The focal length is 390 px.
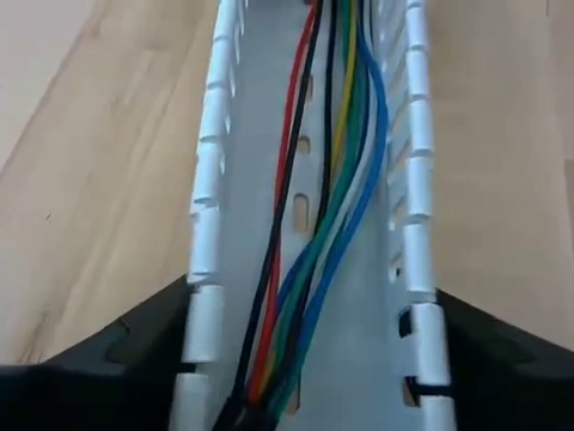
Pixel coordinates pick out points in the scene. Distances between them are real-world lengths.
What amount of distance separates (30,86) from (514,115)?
0.610 feet

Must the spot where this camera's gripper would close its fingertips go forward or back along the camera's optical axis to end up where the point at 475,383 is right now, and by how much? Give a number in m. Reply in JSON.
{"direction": "back", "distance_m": 0.041}

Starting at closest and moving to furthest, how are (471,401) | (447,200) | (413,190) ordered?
(471,401) < (413,190) < (447,200)

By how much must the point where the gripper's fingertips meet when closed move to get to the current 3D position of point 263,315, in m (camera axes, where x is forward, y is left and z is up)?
(0.007, 0.010, -0.010)

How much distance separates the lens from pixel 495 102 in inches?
5.98

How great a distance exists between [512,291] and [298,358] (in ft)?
0.231

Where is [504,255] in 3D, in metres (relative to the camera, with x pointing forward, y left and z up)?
(0.128, -0.069, -0.013)

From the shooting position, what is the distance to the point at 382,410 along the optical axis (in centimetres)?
10.9

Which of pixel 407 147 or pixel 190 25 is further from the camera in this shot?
pixel 190 25

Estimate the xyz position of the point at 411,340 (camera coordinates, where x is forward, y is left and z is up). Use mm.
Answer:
(89, -28, -28)

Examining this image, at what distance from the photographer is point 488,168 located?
0.141 metres

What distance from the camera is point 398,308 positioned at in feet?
0.308

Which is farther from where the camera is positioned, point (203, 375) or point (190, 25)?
point (190, 25)

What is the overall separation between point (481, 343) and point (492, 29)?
148mm

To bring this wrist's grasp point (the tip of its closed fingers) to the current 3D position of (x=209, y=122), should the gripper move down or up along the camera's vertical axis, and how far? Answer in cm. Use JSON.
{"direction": "up", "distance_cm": 4.4}

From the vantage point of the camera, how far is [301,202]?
0.132 m

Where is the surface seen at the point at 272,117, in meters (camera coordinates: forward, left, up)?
(0.145, 0.006, 0.036)

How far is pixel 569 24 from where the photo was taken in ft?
0.552

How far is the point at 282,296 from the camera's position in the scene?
0.388 feet

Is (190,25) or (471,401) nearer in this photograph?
(471,401)

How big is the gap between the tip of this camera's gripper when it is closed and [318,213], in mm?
30

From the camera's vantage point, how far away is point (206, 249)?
0.087m

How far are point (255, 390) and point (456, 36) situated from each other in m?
0.156

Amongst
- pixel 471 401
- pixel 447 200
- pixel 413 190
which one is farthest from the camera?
pixel 447 200

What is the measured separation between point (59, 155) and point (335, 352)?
117mm

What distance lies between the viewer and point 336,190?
0.427ft

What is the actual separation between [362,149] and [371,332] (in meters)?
0.061
